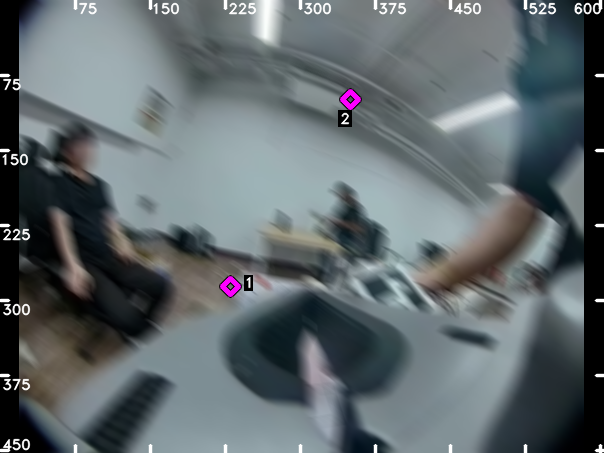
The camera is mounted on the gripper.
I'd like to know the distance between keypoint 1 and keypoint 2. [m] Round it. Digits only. 3.1
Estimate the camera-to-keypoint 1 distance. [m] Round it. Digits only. 1.7
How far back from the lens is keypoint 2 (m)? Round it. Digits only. 1.8
